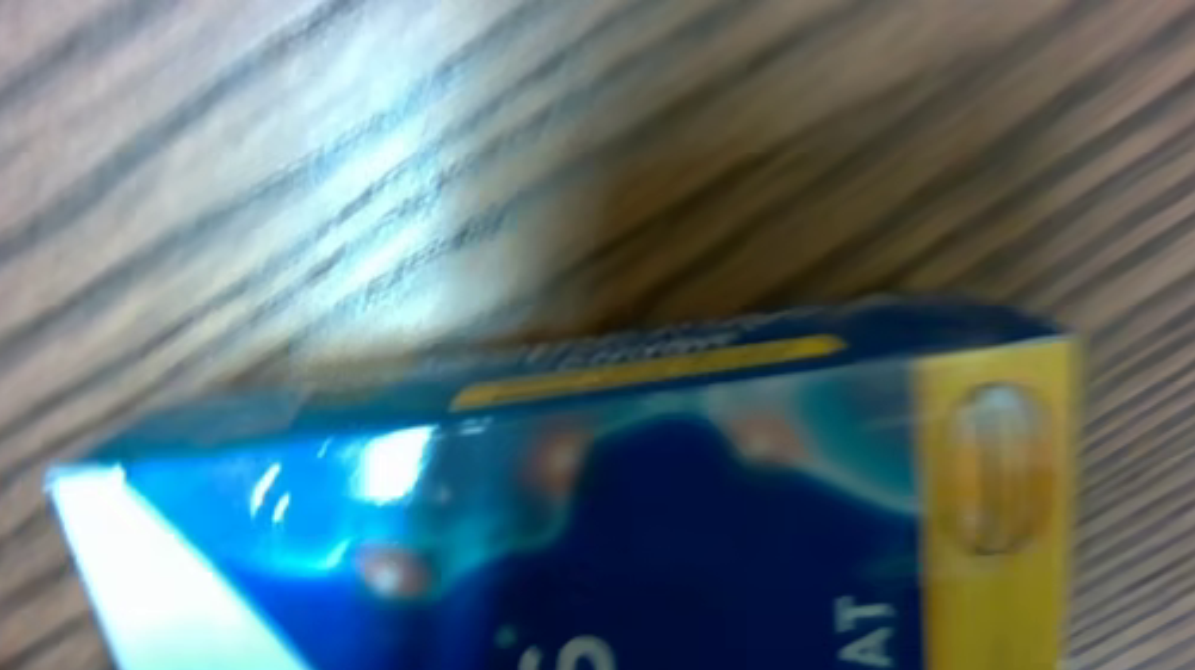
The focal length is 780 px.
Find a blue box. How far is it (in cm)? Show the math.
Location: (602, 597)
Edges: (87, 580), (1065, 580)
Apparent span = 1065 - 87 = 978 px
Physical span ≈ 7.9 cm
Distance = focal length × physical span / apparent span = 780 × 7.9 / 978 = 6.3 cm
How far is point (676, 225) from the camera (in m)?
0.082
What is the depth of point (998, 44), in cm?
7.7
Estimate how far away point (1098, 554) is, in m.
0.094
